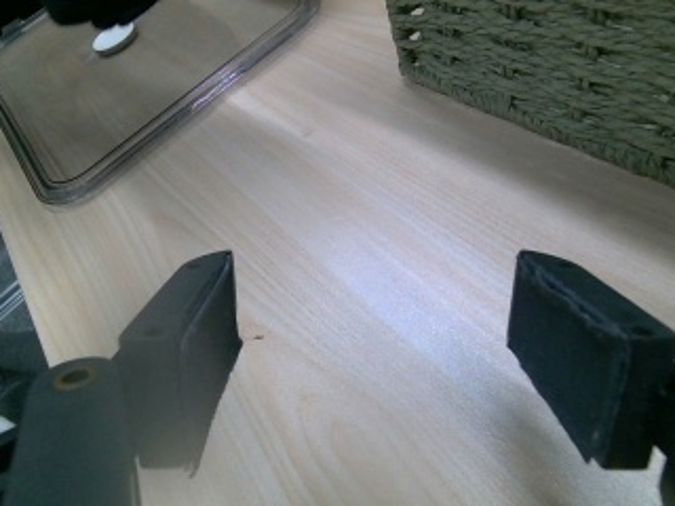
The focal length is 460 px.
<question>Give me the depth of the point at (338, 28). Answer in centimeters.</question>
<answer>26.0 cm</answer>
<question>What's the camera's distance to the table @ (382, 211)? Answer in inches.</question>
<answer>7.0 in</answer>
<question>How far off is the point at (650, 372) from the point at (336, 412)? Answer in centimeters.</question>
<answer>9.3 cm</answer>
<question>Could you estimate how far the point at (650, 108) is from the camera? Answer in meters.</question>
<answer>0.134 m</answer>
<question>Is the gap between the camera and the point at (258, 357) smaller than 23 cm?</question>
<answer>yes</answer>
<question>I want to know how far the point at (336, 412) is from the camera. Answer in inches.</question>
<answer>5.5 in</answer>
